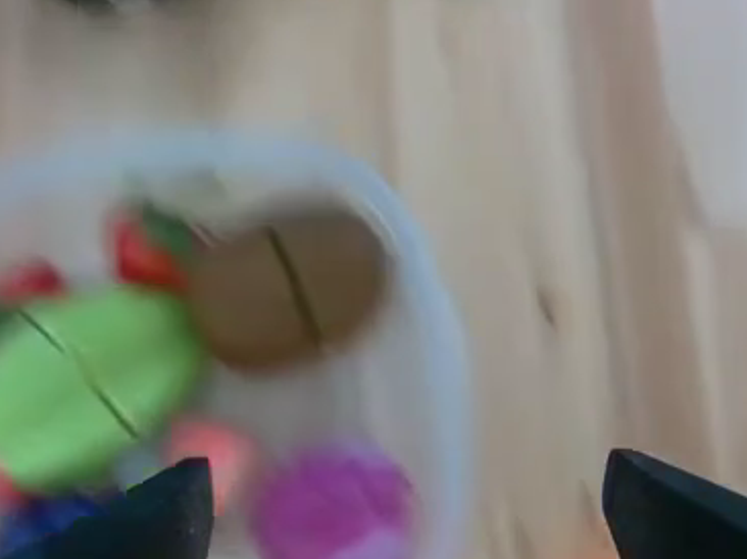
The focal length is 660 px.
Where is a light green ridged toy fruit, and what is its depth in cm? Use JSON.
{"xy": [82, 378], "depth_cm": 19.3}
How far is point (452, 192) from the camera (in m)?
0.26
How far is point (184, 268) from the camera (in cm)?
20.3
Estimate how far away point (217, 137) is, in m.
0.26
